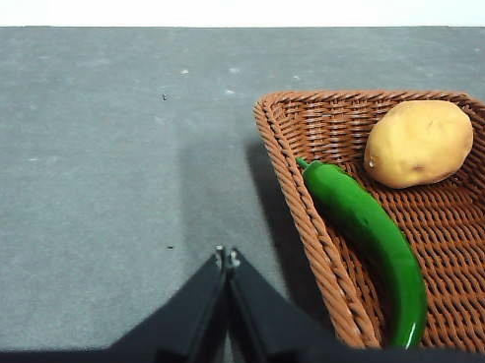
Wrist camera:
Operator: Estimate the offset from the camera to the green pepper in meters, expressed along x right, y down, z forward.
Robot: (0.079, 0.024, 0.282)
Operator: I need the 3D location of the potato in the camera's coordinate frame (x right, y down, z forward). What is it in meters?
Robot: (0.135, -0.021, 0.315)
